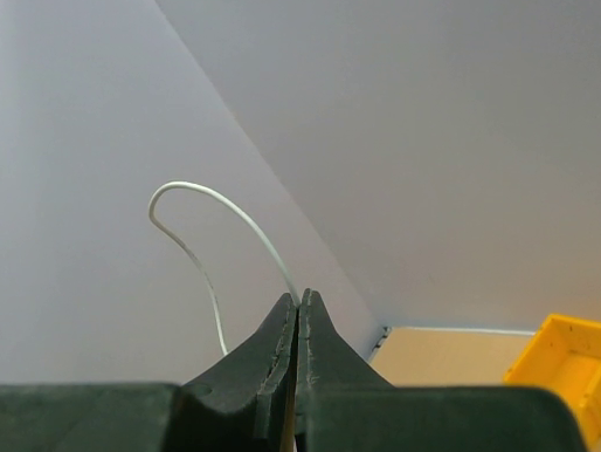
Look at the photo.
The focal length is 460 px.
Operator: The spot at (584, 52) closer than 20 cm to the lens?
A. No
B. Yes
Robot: A
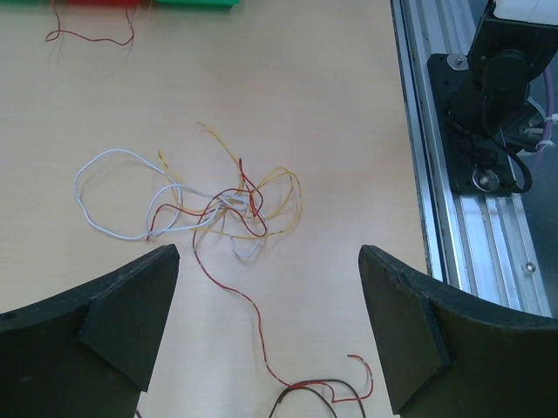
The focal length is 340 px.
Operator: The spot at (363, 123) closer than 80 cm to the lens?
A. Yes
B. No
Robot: A
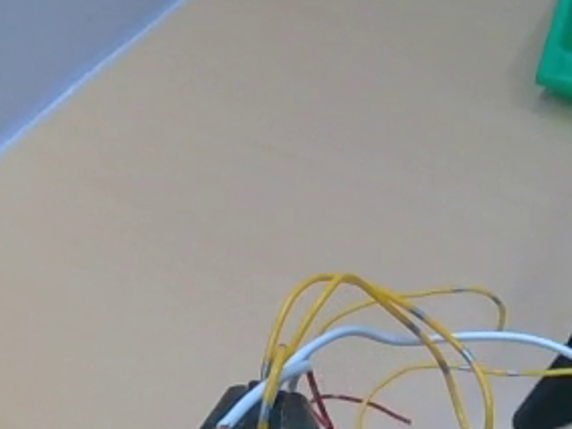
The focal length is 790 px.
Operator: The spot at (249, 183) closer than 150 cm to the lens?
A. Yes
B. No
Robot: A
